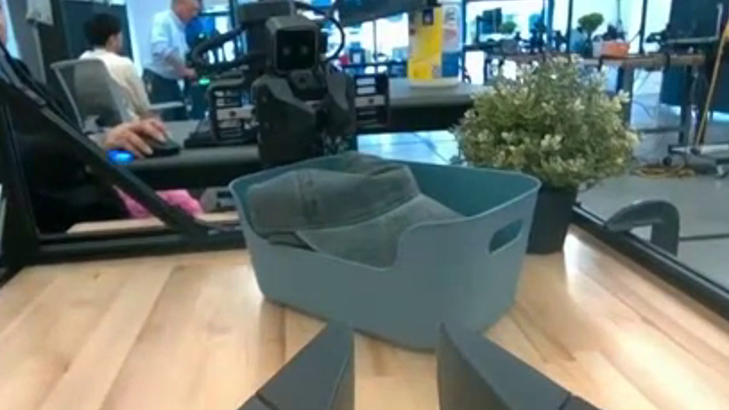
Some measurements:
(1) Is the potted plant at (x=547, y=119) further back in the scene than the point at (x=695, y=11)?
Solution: Nope
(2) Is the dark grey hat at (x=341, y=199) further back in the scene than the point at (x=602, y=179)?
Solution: Nope
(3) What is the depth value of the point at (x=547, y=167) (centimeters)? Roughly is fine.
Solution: It's about 61 cm away.
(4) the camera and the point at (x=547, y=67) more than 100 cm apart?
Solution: Nope
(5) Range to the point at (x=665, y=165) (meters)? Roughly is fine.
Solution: About 4.12 m.
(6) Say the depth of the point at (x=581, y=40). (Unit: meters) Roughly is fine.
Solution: Looks like 4.98 m.
